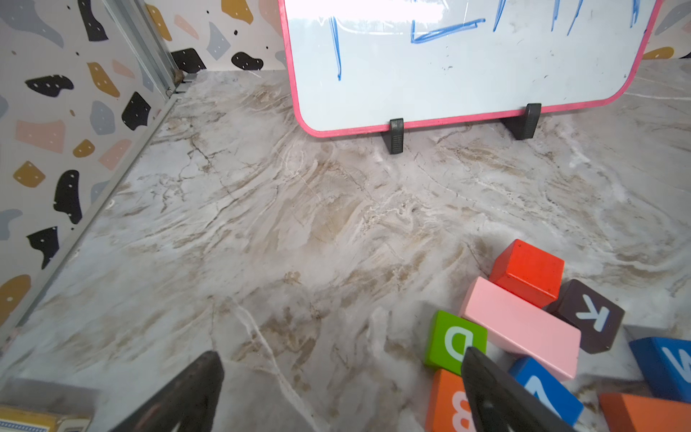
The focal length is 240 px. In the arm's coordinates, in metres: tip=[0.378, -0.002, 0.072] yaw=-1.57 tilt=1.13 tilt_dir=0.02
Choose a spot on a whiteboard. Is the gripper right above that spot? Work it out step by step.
Whiteboard: at (430, 62)
Going straight down, the gripper lands at: (345, 383)
Offset right in the picture ≈ 0.082 m
Offset up in the picture ≈ 0.230 m
Picture right, in the arm's axes = (cos(yaw), sin(yaw)) = (cos(-1.57), sin(-1.57)) = (0.001, -1.000)
Picture up, in the arm's axes = (-sin(yaw), cos(yaw)) = (1.000, 0.001)
Move = offset right · picture right + offset up · picture up = 0.082 · (0.001, -1.000) + 0.230 · (1.000, 0.001) = (0.230, -0.082) m
Goal = tip + move = (0.378, -0.002) + (0.230, -0.082) = (0.608, -0.084) m
Length of the move = √(0.230² + (-0.082)²) = 0.244 m
Lined up (within 0.02 m)? 0.244 ≥ 0.02, so no
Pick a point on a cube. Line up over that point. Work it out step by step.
Cube: at (454, 333)
Going straight down, the gripper lands at: (345, 383)
Offset right in the picture ≈ 0.064 m
Offset up in the picture ≈ 0.021 m
Picture right, in the arm's axes = (cos(yaw), sin(yaw)) = (cos(-1.57), sin(-1.57)) = (0.001, -1.000)
Picture up, in the arm's axes = (-sin(yaw), cos(yaw)) = (1.000, 0.001)
Move = offset right · picture right + offset up · picture up = 0.064 · (0.001, -1.000) + 0.021 · (1.000, 0.001) = (0.021, -0.064) m
Goal = tip + move = (0.378, -0.002) + (0.021, -0.064) = (0.399, -0.066) m
Length of the move = √(0.021² + (-0.064)²) = 0.067 m
Lined up before moving (within 0.02 m)? 0.067 ≥ 0.02, so no
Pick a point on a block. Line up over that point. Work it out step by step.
Block: at (524, 330)
Going straight down, the gripper lands at: (345, 383)
Offset right in the picture ≈ 0.104 m
Offset up in the picture ≈ 0.022 m
Picture right, in the arm's axes = (cos(yaw), sin(yaw)) = (cos(-1.57), sin(-1.57)) = (0.001, -1.000)
Picture up, in the arm's axes = (-sin(yaw), cos(yaw)) = (1.000, 0.001)
Move = offset right · picture right + offset up · picture up = 0.104 · (0.001, -1.000) + 0.022 · (1.000, 0.001) = (0.022, -0.104) m
Goal = tip + move = (0.378, -0.002) + (0.022, -0.104) = (0.400, -0.106) m
Length of the move = √(0.022² + (-0.104)²) = 0.106 m
Lined up before moving (within 0.02 m)? 0.106 ≥ 0.02, so no
